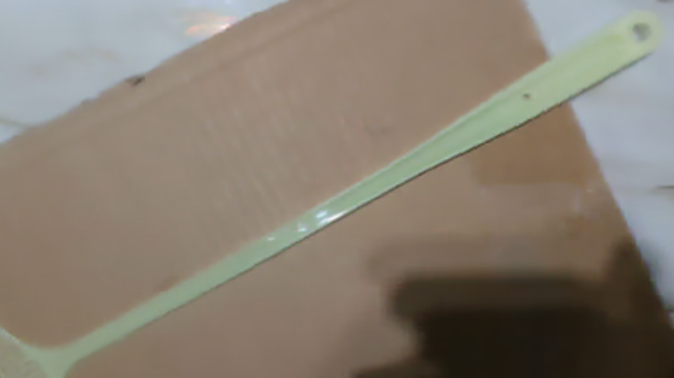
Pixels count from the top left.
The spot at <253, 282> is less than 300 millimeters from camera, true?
no
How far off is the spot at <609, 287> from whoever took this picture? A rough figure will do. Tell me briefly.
About 431 millimeters from the camera.
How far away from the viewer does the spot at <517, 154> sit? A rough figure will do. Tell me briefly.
Looks like 427 millimeters.
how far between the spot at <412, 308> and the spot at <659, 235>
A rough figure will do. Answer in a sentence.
It comes to 148 millimeters.
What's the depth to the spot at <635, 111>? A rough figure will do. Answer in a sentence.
Its depth is about 432 millimeters.
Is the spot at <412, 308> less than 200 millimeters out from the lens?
no
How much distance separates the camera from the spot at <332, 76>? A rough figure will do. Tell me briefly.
Estimated at 423 millimeters.
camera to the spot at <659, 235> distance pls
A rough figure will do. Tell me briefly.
About 434 millimeters.
